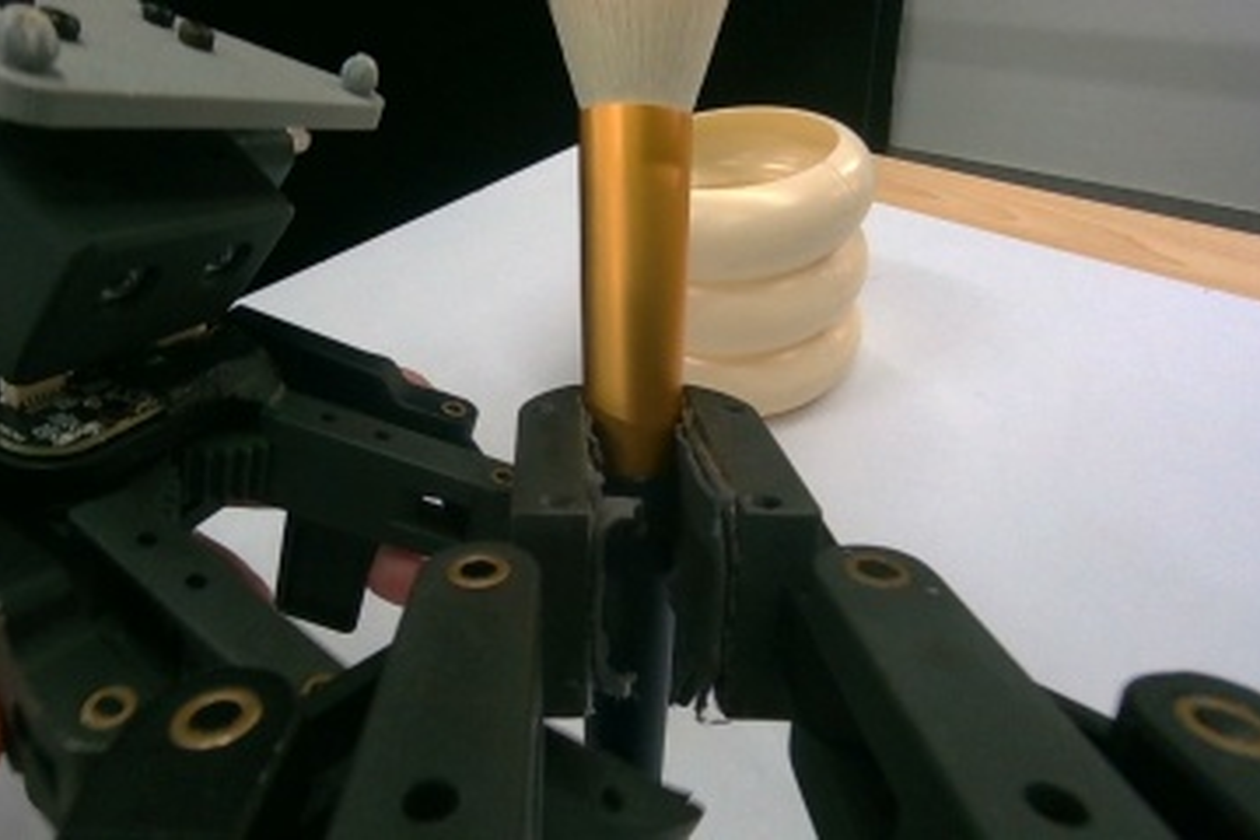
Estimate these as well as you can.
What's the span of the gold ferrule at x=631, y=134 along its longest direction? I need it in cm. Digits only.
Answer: 4
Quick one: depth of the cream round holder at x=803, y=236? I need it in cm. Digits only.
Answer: 26
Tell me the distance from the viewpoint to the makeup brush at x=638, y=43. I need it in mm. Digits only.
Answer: 82
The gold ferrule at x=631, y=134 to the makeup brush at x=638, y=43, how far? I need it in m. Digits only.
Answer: 0.01
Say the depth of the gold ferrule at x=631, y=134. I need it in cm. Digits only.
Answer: 8
